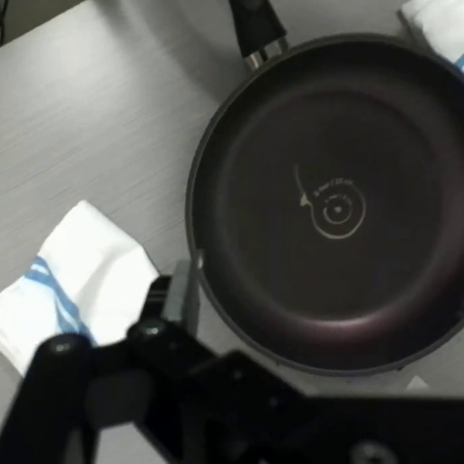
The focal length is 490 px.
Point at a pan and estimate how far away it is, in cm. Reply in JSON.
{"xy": [353, 184], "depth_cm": 48.8}
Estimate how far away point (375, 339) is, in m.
0.493
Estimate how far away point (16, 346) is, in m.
0.471
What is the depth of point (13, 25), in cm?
126.9
